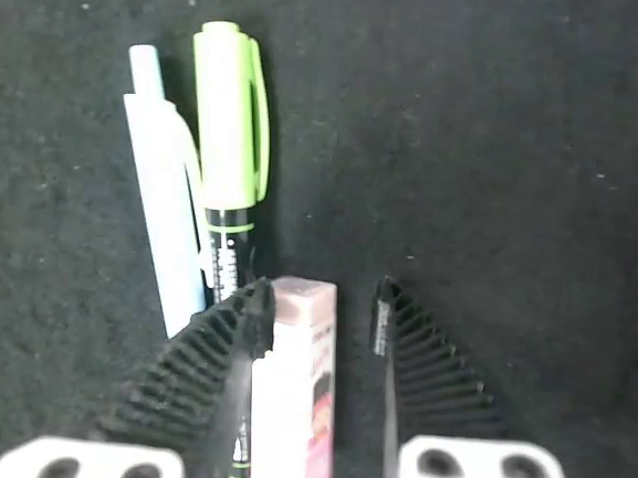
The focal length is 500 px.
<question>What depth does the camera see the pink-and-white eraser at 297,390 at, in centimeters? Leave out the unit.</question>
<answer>12.4</answer>
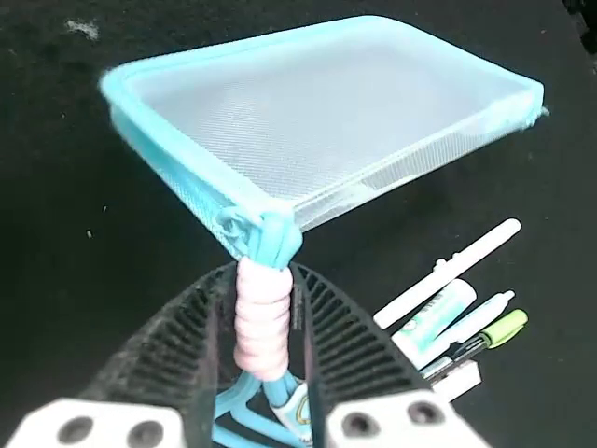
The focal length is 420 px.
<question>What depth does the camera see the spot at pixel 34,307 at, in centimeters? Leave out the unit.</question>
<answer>22.6</answer>
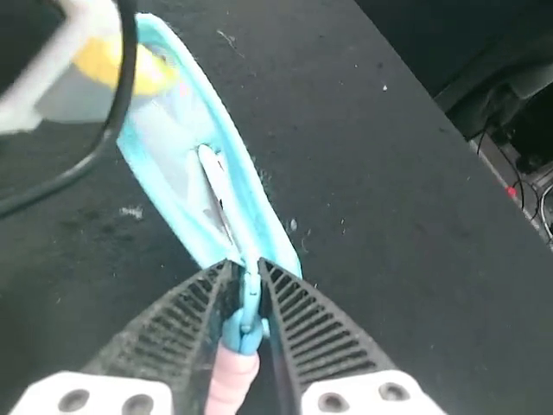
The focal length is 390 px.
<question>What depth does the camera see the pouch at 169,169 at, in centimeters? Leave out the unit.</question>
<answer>15.0</answer>
